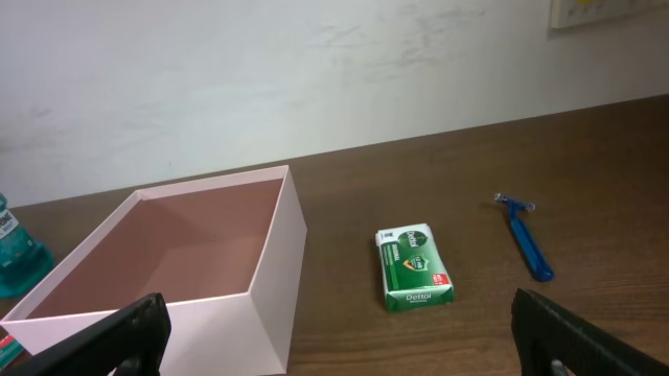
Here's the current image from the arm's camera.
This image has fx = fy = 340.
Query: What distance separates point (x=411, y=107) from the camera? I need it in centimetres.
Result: It's 60 centimetres away.
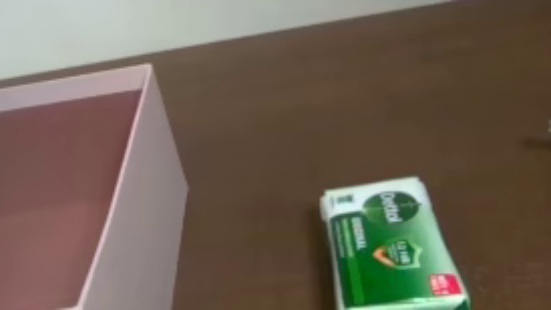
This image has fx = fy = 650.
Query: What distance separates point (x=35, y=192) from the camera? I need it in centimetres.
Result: It's 43 centimetres away.
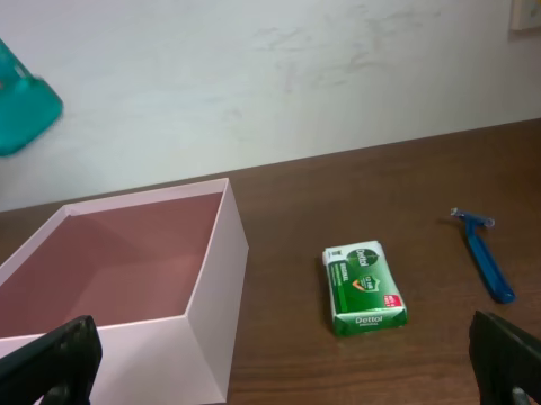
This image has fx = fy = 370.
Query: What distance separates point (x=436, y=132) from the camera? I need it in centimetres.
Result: It's 60 centimetres away.
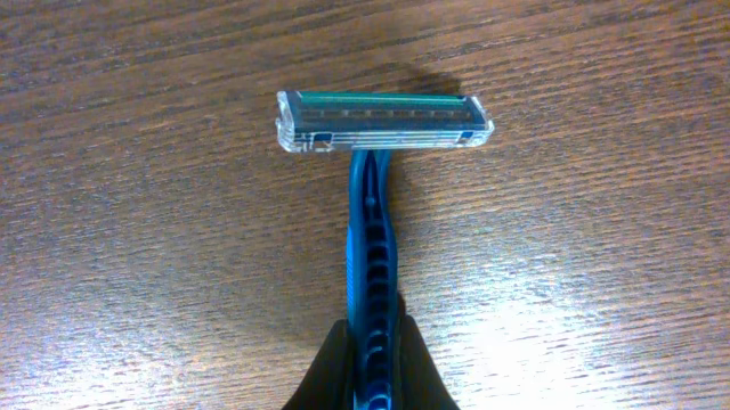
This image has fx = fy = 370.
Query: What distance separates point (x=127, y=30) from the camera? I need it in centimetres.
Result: It's 8 centimetres away.
